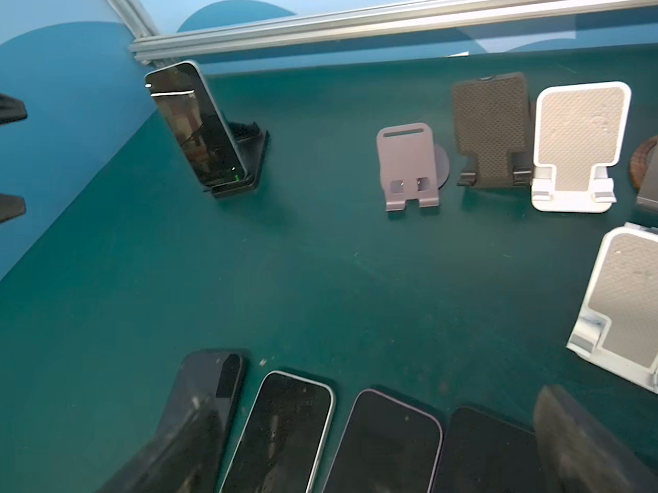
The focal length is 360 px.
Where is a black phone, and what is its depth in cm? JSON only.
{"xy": [177, 84], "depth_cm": 41.2}
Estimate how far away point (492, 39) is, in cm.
50.1
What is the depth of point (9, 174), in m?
0.541
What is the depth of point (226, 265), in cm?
41.7
